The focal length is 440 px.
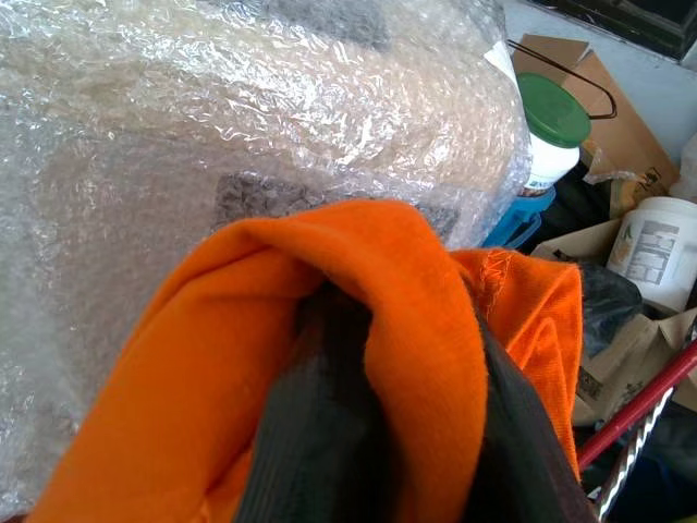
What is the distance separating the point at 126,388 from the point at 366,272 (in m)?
0.048

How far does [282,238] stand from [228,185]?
111 mm

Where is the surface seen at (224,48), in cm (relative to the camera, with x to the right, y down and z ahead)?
(-4.2, -7.0, 14.9)

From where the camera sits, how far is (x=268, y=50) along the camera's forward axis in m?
0.154

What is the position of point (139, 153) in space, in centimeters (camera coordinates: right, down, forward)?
(-7.3, -3.6, 15.5)

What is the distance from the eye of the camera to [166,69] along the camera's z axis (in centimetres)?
14.5

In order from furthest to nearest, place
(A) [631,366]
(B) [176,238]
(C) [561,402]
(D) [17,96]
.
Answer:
(A) [631,366], (B) [176,238], (D) [17,96], (C) [561,402]

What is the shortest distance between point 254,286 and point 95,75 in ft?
0.360

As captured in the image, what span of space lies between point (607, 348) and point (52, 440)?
0.742m

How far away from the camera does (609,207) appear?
844 millimetres

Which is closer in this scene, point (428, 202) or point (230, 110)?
point (230, 110)

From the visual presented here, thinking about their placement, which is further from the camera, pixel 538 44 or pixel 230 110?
pixel 538 44

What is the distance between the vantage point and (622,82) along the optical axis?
2.663 feet

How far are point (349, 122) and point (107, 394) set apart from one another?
131mm

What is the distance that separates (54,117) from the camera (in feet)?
0.467

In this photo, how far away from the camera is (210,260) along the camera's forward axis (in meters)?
0.079

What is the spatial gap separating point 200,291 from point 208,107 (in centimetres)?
10.1

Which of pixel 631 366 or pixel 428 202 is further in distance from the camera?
pixel 631 366

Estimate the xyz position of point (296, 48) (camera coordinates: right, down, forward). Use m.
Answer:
(-0.019, -0.074, 0.158)

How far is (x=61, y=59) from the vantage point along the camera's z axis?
0.444 ft

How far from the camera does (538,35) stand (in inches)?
30.58

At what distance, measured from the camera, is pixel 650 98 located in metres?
0.846

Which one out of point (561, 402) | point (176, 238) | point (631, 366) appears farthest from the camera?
point (631, 366)
